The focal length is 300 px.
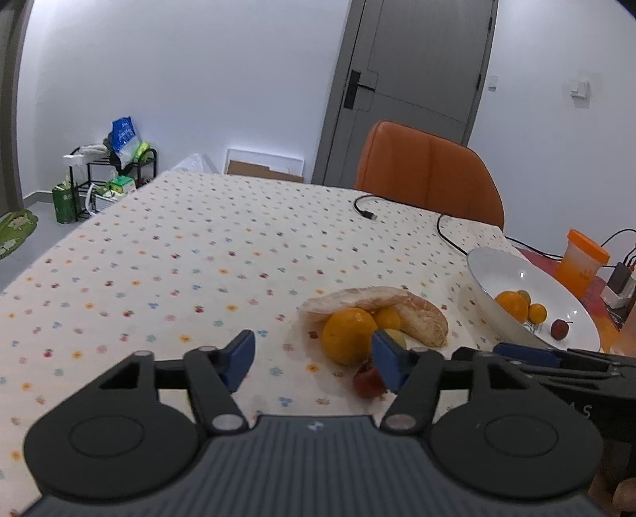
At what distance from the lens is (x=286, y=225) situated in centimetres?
36.0

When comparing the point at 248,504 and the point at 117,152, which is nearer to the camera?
the point at 248,504

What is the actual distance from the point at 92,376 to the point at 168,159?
70.91 inches

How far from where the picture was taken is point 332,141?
1569 mm

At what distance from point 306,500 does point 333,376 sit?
15.0 centimetres

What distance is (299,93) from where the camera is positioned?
1.440 m

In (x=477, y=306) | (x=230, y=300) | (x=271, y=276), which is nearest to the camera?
(x=230, y=300)

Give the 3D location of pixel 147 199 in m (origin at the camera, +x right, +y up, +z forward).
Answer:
(-0.232, 0.089, 0.355)

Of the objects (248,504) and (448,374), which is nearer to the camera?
(248,504)

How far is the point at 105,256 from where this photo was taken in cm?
23.3

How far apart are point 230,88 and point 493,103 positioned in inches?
58.76

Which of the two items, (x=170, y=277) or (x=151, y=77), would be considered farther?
(x=151, y=77)

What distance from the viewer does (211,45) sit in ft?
4.121

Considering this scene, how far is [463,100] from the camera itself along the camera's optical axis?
4.634ft

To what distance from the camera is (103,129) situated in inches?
56.48

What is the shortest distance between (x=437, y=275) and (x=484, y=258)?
0.072 metres

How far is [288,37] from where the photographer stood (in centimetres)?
126.2

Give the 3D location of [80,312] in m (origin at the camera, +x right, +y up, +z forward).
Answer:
(-0.178, -0.037, 0.170)

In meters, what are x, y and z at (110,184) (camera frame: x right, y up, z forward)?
(-1.143, 0.447, 1.324)

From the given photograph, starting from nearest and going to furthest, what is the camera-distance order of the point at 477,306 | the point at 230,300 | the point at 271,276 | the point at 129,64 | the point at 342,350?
the point at 342,350 < the point at 230,300 < the point at 271,276 < the point at 477,306 < the point at 129,64

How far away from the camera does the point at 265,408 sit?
0.502 ft

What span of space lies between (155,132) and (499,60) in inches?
82.98

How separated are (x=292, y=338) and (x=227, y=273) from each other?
9.1 centimetres
